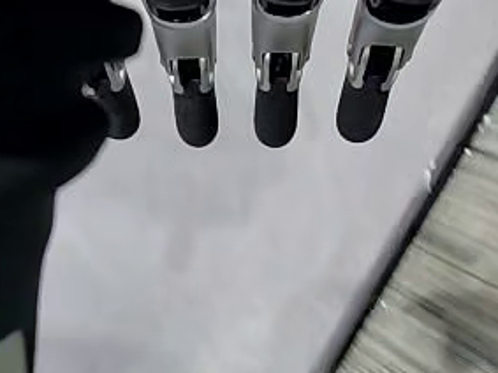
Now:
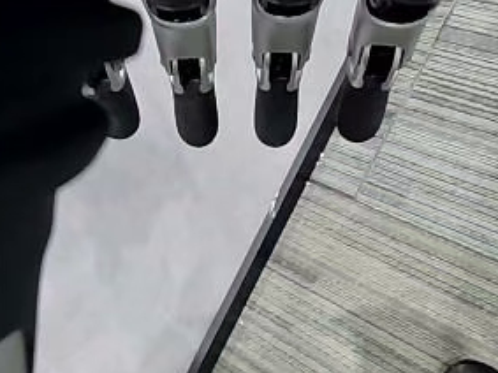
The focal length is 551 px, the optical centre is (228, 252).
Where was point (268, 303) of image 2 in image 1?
[414, 284]
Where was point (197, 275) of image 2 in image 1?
[345, 250]
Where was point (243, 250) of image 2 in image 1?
[387, 226]
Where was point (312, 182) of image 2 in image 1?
[472, 149]
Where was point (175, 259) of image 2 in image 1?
[324, 232]
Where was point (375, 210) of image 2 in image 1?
out of view
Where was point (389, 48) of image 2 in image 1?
on the gripper
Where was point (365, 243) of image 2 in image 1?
out of view
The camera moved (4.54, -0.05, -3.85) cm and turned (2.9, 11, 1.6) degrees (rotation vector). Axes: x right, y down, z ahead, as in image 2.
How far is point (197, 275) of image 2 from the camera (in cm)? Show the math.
In image 1: (345, 250)
Lens distortion: small
Corrected for the turn = (345, 250) rotated by (-2.9, -11, -1.6) degrees = (238, 276)
Parallax in x = 238 - 197 = 41 px
Pixels from centre = 238 - 228 = 10 px
Depth = (focal length · move right - pixels from centre · move ahead) / parallax = (551 · 4.54 - 10 · (-3.85)) / 41 = (2501.54 - (-38.5)) / 41 = 2540.04 / 41 = 62.0 cm
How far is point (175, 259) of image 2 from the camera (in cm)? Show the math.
In image 1: (324, 232)
Lens distortion: small
Corrected for the turn = (324, 232) rotated by (-2.9, -11, -1.6) degrees = (217, 259)
Parallax in x = 217 - 175 = 42 px
Pixels from centre = 217 - 228 = -11 px
Depth = (focal length · move right - pixels from centre · move ahead) / parallax = (551 · 4.54 - (-11) · (-3.85)) / 42 = (2501.54 - 42.35) / 42 = 2459.19 / 42 = 58.6 cm
